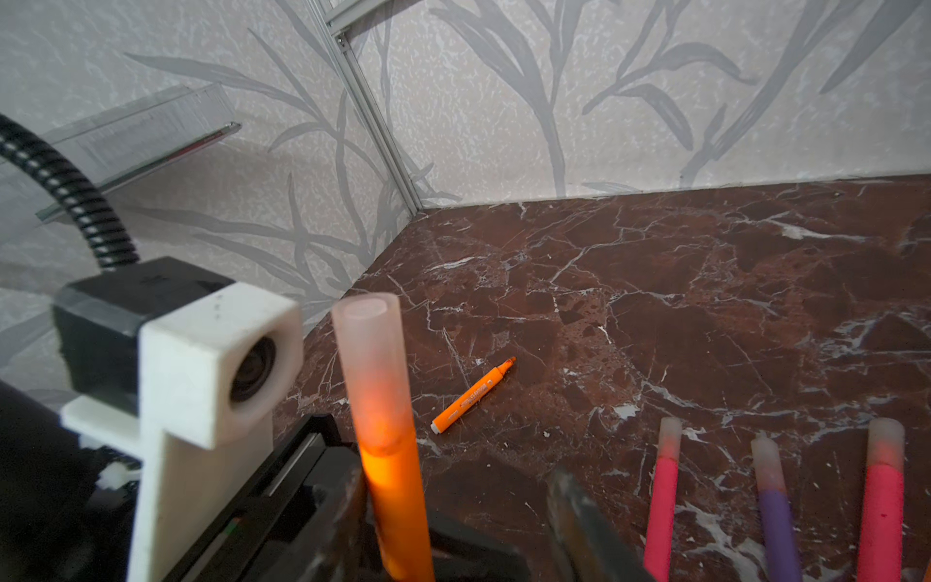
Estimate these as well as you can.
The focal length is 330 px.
1. If the goal is to get the short translucent pinkish pen cap at (767, 465) nearer the photo's vertical midline, should I tap its right or left side?
right
2. Because of the short translucent pinkish pen cap at (767, 465), which side of the frame is the safe lane, left or right?
left
